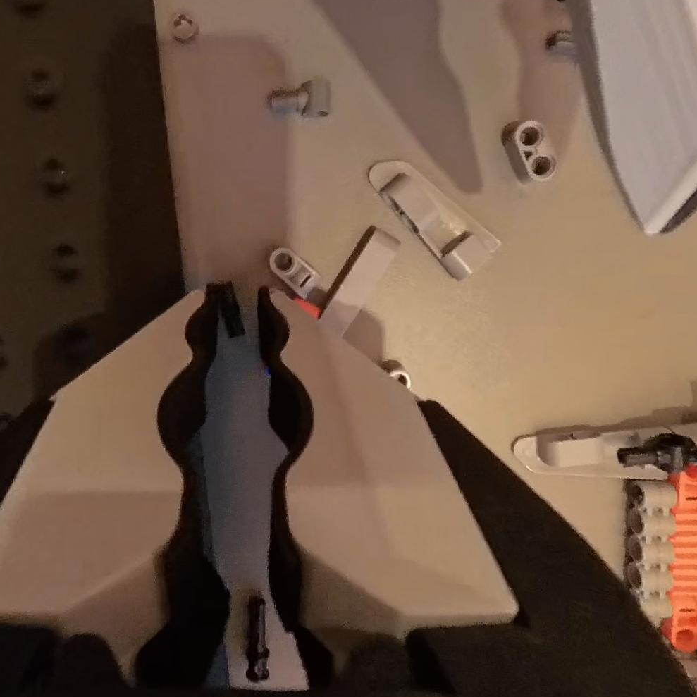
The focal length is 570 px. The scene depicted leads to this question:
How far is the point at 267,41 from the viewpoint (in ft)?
0.498

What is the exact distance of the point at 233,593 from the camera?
6.82 inches

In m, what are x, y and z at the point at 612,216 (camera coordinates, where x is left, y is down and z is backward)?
(-0.067, -0.035, -0.169)

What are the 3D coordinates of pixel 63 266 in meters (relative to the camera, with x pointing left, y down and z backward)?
(0.074, -0.021, -0.135)

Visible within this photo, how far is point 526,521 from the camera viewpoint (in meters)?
0.081

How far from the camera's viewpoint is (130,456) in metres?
0.078

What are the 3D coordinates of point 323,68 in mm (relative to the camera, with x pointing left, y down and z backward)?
(9, -76, -154)

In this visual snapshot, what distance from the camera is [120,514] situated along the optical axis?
0.070m

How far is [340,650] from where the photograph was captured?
0.075 meters

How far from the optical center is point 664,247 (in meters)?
0.171

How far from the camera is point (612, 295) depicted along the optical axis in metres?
0.172

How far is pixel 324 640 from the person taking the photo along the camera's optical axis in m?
0.076
